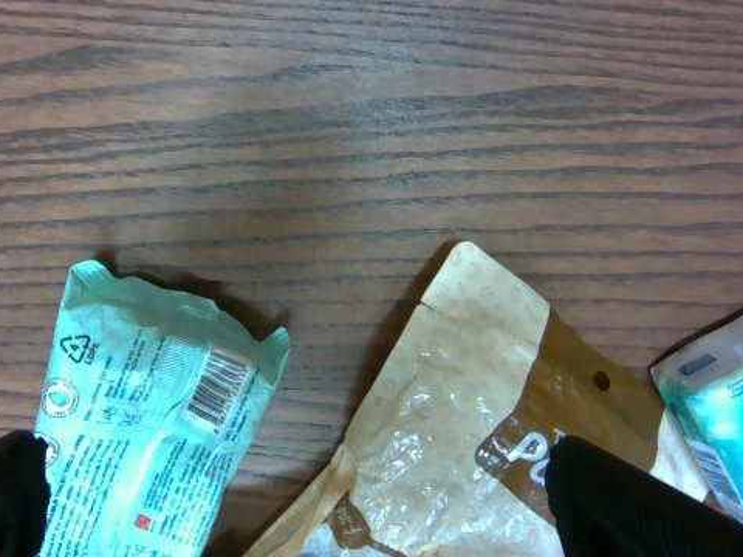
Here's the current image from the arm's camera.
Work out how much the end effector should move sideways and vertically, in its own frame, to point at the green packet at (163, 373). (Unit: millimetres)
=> 48 mm to the left and 27 mm down.
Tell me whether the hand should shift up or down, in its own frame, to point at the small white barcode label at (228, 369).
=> Down.
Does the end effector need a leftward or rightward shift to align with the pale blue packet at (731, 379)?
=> Right.
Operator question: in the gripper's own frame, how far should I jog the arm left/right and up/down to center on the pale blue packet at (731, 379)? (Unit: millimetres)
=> 142 mm to the right and 30 mm down.
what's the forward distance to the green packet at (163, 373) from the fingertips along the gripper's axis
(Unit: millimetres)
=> 66 mm.
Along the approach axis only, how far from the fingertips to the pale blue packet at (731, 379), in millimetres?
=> 67 mm.
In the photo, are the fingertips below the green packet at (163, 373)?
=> Yes.
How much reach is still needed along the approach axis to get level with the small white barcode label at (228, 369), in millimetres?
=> 68 mm.
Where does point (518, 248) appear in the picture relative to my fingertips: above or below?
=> Above.
